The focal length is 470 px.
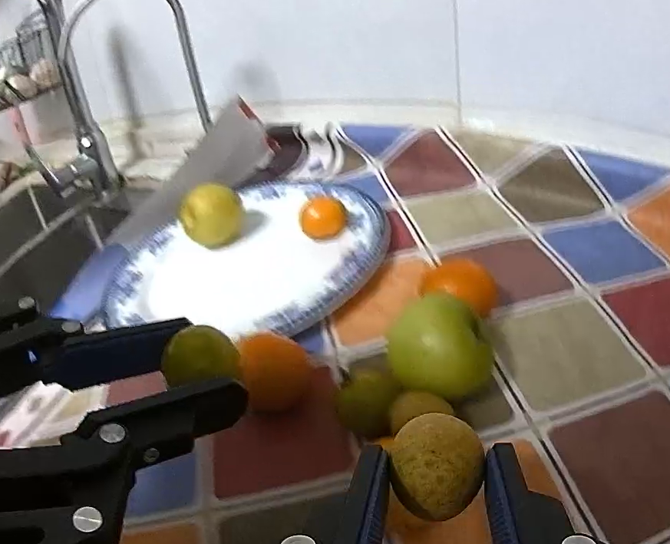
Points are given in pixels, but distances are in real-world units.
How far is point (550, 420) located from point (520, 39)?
0.293 meters

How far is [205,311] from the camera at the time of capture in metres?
0.309

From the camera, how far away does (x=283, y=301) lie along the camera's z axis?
0.293 m

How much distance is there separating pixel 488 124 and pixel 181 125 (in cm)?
41.5

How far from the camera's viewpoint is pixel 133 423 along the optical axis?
11.8 cm

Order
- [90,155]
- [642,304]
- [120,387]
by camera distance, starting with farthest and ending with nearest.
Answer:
[90,155]
[120,387]
[642,304]

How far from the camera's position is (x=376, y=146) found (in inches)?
16.68

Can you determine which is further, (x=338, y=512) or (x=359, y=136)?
(x=359, y=136)

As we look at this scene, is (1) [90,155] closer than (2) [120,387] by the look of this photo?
No

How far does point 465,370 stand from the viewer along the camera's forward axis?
7.41 inches

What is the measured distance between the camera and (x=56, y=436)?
247 millimetres

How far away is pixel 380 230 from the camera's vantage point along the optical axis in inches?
12.81

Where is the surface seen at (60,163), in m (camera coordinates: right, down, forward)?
(-0.573, -0.233, 0.838)

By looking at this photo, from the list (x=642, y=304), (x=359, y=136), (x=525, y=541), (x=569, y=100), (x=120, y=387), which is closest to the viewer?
(x=525, y=541)

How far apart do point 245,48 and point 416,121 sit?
0.221 metres

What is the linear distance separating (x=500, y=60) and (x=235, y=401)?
33.6cm

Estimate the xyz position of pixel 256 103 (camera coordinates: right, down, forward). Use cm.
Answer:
(-9.6, -19.3, 51.7)

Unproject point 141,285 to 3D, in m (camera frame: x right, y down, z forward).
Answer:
(-0.152, 0.006, 0.348)

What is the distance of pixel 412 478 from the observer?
10.4cm

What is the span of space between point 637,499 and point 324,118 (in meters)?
0.421

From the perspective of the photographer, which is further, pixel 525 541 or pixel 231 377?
pixel 231 377

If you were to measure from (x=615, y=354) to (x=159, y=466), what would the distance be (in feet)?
0.801

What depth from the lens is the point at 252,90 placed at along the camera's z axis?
511 millimetres
